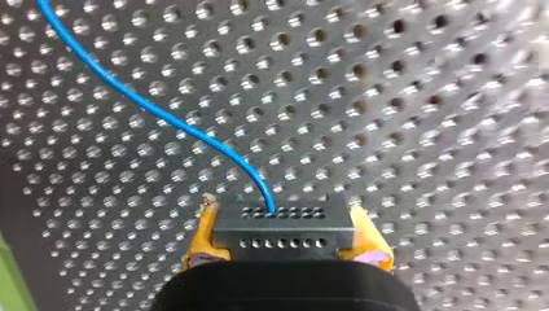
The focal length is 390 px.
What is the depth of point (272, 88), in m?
0.226
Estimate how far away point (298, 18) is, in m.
0.206
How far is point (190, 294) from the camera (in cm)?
7.9
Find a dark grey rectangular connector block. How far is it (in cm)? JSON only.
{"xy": [299, 233], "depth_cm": 11.1}
